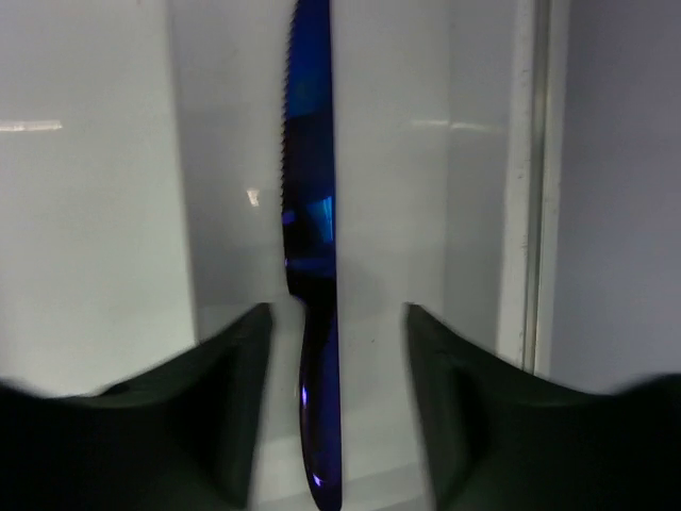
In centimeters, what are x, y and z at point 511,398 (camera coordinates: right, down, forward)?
(2.6, 2.2, 6.2)

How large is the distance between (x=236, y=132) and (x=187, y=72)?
0.076 ft

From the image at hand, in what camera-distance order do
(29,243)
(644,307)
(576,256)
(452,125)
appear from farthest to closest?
1. (576,256)
2. (644,307)
3. (452,125)
4. (29,243)

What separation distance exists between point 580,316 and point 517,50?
137 mm

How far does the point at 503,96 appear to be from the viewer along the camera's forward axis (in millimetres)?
165

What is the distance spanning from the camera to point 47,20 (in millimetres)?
119

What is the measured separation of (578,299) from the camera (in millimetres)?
216

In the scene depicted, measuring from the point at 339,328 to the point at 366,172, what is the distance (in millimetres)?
61

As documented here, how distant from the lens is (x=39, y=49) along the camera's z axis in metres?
0.120

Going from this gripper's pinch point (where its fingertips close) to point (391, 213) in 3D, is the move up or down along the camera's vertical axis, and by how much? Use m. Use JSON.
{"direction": "up", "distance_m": 0.036}

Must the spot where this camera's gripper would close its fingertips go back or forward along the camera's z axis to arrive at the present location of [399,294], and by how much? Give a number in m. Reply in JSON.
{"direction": "forward", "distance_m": 0.022}

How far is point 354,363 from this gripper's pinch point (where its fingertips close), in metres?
0.034

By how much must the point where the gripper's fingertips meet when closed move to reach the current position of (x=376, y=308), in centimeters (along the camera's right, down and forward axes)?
(1.6, 0.1, 2.0)

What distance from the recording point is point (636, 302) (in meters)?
0.192

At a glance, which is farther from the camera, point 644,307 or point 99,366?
point 644,307

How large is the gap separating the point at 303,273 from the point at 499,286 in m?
0.091

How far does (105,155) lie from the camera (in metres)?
0.131

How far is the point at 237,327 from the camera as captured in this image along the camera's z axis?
0.381 ft

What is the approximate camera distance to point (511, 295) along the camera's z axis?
0.634 feet

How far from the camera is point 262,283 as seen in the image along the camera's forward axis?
154 mm

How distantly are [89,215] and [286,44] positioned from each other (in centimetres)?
8.5

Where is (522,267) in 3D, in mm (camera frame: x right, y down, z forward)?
(87, 7, 196)

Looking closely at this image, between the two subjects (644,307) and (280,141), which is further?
(644,307)

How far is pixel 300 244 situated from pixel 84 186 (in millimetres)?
72

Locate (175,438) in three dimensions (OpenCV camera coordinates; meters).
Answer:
(-0.025, 0.029, 0.065)

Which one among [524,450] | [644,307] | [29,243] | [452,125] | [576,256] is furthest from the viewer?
[576,256]

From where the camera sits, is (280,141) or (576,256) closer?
(280,141)
